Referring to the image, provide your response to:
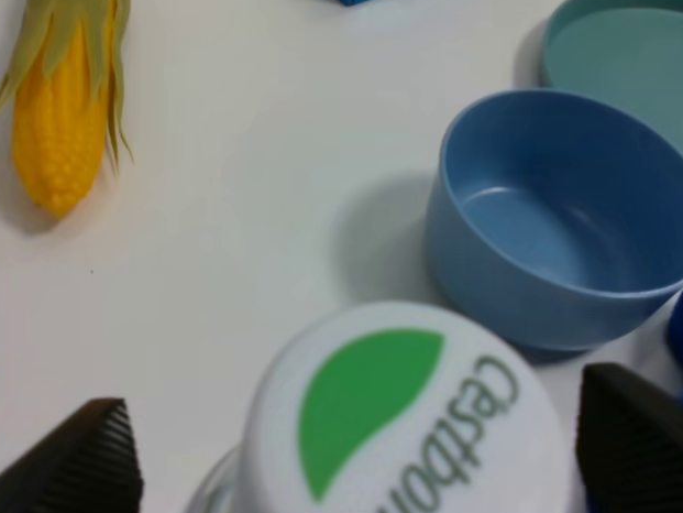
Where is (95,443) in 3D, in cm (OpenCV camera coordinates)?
(-3.8, 2.9, 10.4)

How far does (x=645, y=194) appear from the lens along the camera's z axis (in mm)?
290

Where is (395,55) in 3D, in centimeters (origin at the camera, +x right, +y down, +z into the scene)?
(3.1, -11.6, 38.6)

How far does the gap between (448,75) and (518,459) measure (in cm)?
34.4

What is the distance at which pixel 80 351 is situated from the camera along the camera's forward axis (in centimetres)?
24.6

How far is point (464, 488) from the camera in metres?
0.06

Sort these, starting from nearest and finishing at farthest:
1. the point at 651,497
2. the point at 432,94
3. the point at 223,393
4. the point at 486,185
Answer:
the point at 651,497 < the point at 223,393 < the point at 486,185 < the point at 432,94

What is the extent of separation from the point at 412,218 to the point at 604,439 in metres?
0.21

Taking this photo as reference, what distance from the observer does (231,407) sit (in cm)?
24.0

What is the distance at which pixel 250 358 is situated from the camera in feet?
0.83

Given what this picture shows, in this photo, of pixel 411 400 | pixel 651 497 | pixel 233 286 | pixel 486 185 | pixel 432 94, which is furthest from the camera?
pixel 432 94

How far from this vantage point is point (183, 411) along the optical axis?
236 millimetres

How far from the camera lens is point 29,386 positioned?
0.769 feet

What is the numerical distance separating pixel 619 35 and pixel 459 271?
25.8cm

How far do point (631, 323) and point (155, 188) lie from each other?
20.5 centimetres

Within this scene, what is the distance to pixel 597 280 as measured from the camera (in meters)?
0.29

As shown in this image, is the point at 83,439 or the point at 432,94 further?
the point at 432,94

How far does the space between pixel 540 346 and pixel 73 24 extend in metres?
0.24

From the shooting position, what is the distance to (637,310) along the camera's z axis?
240 mm

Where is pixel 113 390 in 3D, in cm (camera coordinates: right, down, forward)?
(-8.1, 4.7, 23.8)

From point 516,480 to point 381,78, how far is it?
1.090ft

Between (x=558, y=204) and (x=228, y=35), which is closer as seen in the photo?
(x=558, y=204)

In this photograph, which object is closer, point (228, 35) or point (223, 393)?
point (223, 393)
